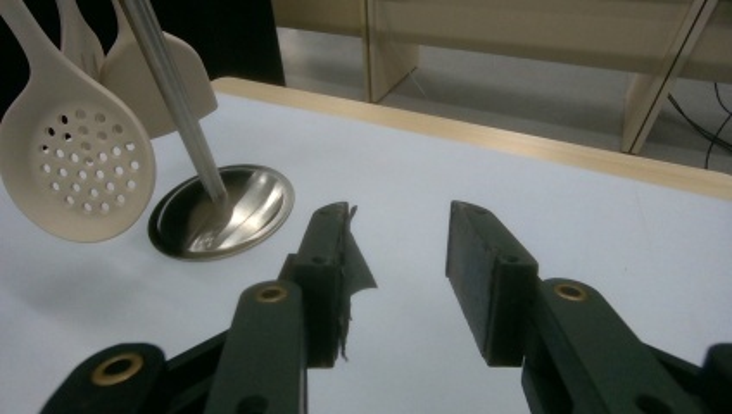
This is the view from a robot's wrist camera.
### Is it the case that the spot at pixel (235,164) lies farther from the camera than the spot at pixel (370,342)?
Yes.

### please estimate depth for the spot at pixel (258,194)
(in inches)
~15.3 inches.

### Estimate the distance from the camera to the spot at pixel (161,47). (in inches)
~10.9 inches.

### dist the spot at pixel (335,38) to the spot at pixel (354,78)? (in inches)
~27.4 inches.

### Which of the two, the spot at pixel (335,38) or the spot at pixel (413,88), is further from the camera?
The spot at pixel (335,38).

